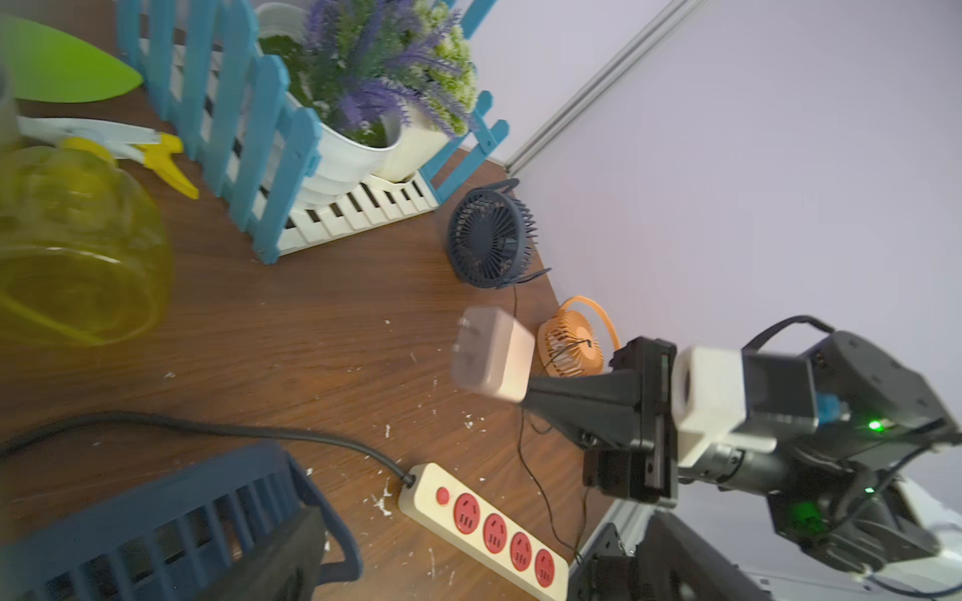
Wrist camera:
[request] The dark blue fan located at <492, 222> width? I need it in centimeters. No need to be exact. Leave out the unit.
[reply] 14
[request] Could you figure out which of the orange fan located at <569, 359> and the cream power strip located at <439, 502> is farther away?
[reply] orange fan
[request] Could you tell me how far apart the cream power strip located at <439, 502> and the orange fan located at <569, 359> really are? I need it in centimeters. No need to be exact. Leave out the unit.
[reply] 34
